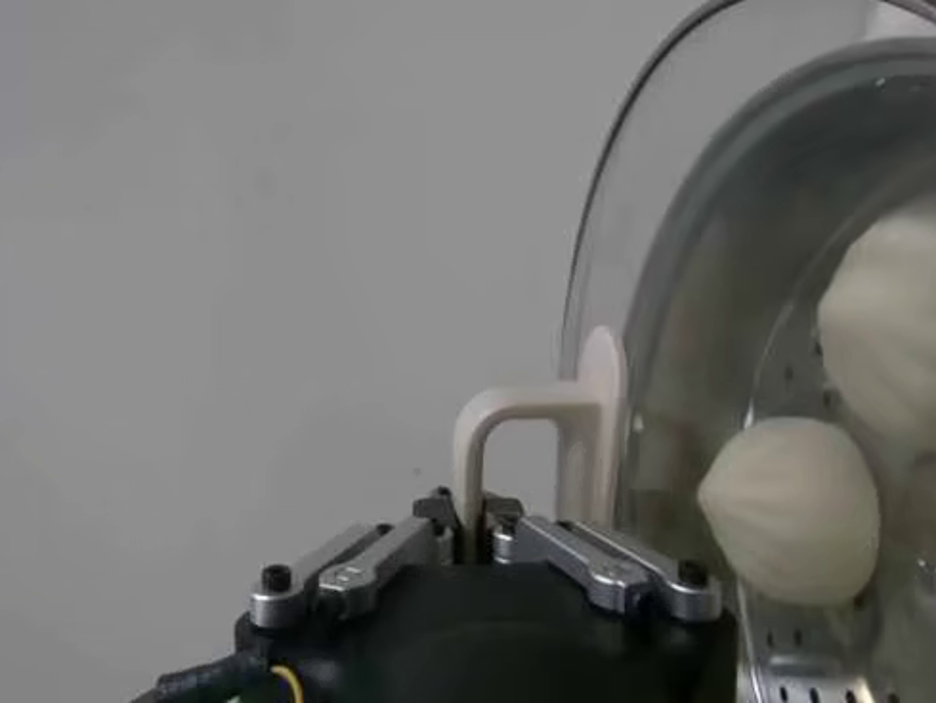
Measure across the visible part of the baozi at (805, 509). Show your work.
True size ≈ 6.8 cm
Opposite edges: (722, 551), (869, 478)
Apparent size = √((869 - 722)² + (551 - 478)²) = 164 px
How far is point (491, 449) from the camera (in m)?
0.524
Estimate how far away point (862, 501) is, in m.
0.232
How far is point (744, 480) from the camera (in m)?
0.253
